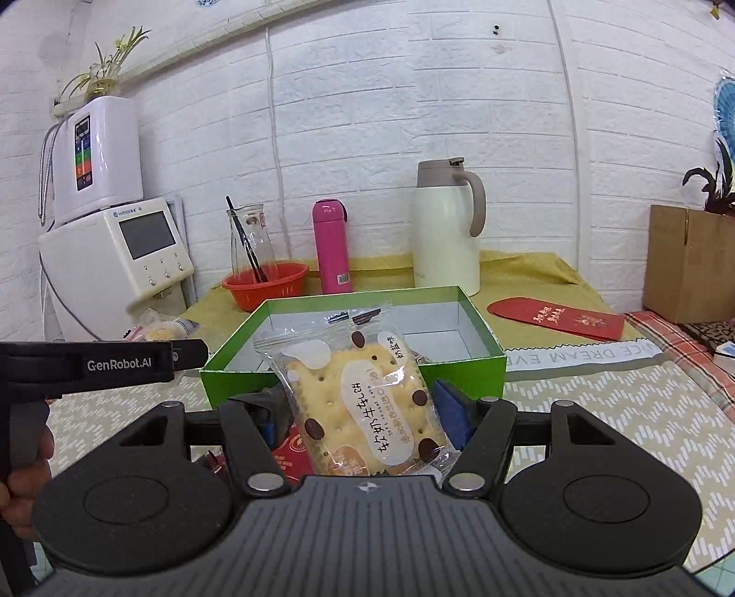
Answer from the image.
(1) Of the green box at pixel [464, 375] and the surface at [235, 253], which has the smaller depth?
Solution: The green box at pixel [464, 375]
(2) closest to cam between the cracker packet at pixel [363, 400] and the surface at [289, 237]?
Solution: The cracker packet at pixel [363, 400]
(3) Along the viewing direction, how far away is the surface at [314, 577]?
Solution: 3.4 centimeters
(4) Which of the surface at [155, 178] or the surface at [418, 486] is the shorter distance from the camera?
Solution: The surface at [418, 486]
